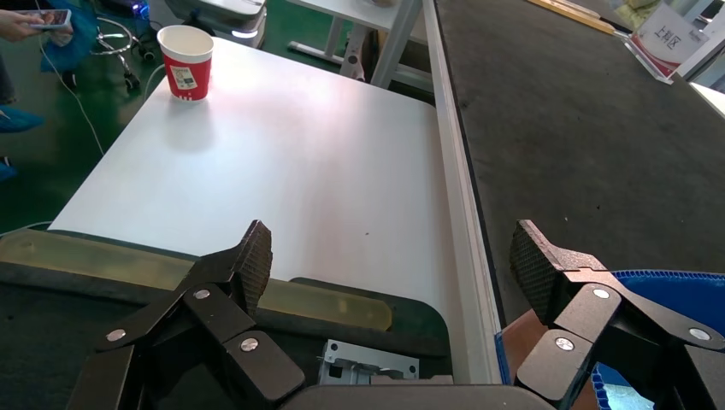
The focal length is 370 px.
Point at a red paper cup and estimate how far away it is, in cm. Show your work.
Location: (187, 43)
Edge pixels: (185, 26), (185, 99)
Size in the image = 99 − 26 = 73 px
True size ≈ 12.4 cm
Distance = focal length × true size / size in the image = 370 × 12.4 / 73 = 62.8 cm
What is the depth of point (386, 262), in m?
0.564
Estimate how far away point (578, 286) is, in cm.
10.8
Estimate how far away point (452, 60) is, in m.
0.597
